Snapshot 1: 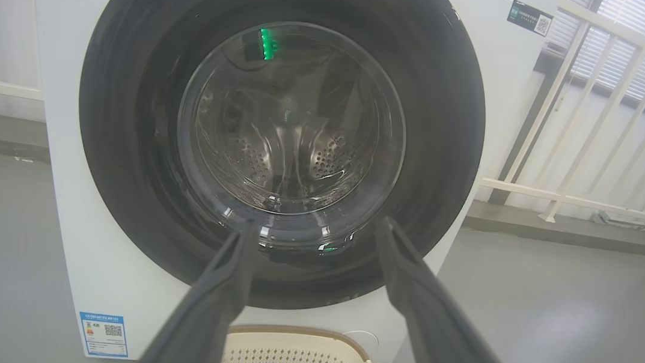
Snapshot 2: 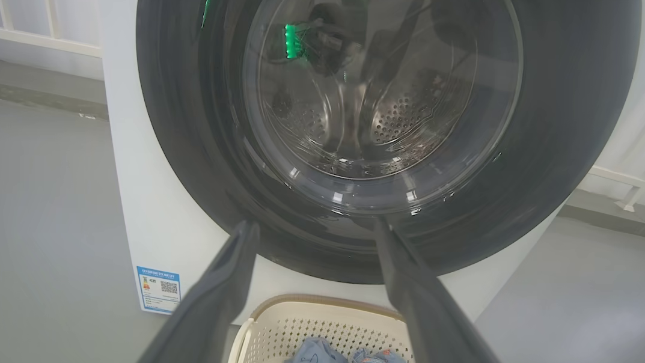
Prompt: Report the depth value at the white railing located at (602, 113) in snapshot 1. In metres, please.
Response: about 1.247 metres

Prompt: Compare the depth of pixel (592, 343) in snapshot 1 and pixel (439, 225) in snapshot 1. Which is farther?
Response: pixel (592, 343) in snapshot 1

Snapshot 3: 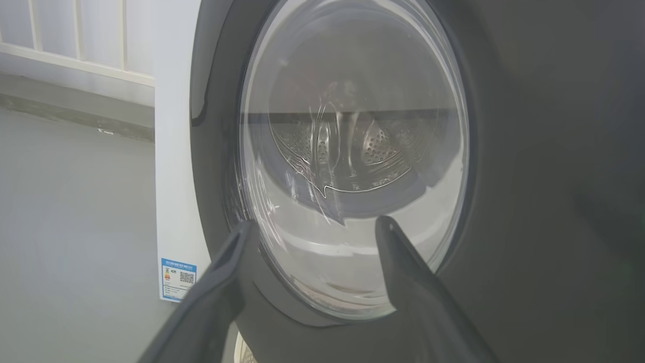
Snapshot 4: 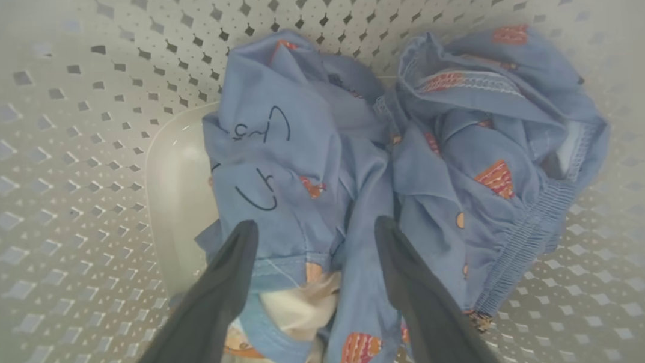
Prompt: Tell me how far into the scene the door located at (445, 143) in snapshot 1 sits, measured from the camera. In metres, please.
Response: about 0.363 metres

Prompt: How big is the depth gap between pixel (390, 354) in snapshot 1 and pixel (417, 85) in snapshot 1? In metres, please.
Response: about 0.262 metres

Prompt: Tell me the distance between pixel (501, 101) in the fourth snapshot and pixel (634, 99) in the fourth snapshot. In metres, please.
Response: about 0.064 metres

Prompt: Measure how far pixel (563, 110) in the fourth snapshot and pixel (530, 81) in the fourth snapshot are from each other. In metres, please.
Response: about 0.022 metres

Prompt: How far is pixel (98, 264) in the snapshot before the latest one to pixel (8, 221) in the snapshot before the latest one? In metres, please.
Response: about 0.283 metres

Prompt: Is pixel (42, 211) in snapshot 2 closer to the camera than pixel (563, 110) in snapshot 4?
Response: no

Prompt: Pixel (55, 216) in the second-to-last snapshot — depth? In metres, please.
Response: about 0.746 metres

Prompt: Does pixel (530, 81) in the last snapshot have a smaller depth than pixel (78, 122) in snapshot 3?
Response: yes

